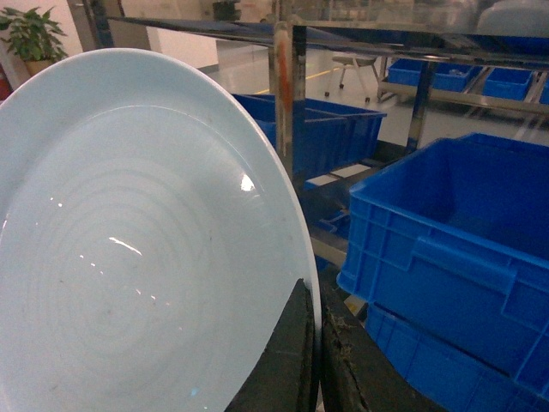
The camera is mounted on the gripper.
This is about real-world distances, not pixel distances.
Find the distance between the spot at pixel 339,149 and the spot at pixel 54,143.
Approximately 0.966 m
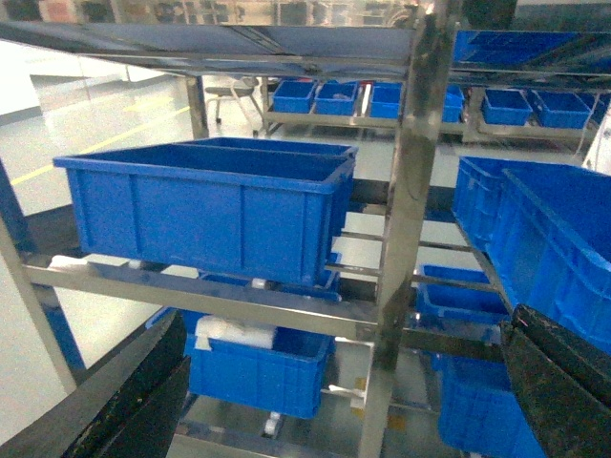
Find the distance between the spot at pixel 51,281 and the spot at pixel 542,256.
Approximately 0.761 m
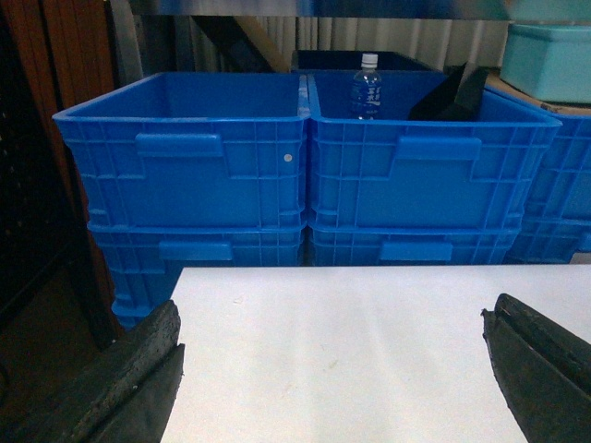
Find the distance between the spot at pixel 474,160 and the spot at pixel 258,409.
Approximately 0.379 m
